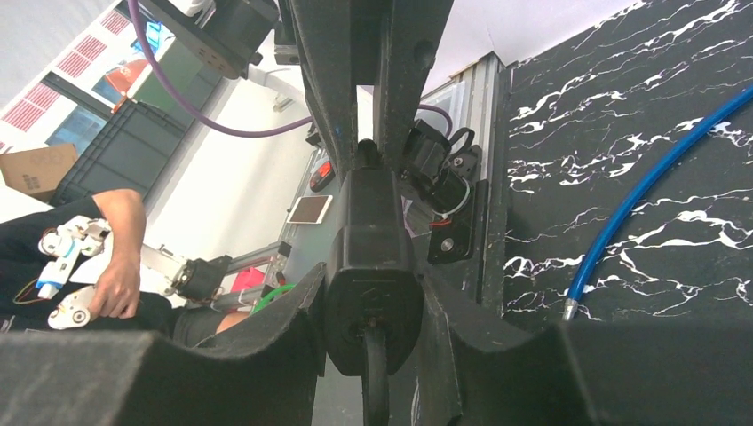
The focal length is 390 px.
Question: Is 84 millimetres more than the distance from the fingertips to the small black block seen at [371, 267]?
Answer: yes

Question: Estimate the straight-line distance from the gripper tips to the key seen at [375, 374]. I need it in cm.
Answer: 5.7 centimetres

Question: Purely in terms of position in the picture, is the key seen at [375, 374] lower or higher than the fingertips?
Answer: lower

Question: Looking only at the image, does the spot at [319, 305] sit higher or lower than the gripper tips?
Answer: lower

